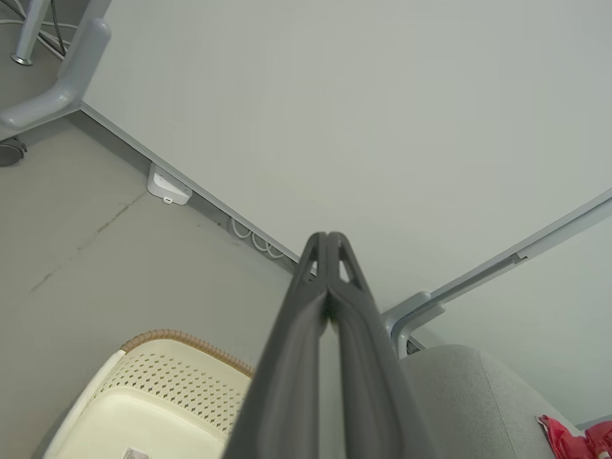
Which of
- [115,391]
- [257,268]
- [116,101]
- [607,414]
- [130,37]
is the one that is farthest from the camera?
[607,414]

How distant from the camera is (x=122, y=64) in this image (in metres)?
0.595

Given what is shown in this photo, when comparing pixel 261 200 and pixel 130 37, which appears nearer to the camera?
pixel 130 37

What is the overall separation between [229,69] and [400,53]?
1.024ft

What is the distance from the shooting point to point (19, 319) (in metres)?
0.449

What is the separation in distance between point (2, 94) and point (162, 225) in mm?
391

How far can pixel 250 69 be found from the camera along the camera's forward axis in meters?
0.575

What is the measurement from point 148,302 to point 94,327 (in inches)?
3.73

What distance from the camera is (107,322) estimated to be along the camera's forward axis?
0.521 metres

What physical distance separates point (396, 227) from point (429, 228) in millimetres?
82

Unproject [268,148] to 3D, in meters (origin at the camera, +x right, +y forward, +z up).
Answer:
(-0.080, 0.664, 0.172)

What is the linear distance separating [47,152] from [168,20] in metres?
0.342

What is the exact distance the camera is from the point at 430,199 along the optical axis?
27.40 inches

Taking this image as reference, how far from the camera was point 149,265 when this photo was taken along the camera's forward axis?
2.066ft

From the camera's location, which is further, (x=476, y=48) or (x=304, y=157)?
(x=304, y=157)

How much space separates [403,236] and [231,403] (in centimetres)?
51.3

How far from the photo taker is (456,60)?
524 mm

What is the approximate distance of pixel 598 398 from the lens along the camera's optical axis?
1.141 m

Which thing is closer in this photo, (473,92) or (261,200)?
(473,92)

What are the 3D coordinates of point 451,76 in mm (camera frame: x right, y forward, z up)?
(265, 540, 281)

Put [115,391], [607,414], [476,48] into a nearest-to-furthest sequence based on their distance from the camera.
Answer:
1. [115,391]
2. [476,48]
3. [607,414]

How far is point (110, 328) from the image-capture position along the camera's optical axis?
0.520 metres

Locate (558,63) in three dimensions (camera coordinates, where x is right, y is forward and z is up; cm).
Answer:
(45.4, 50.2, 30.0)
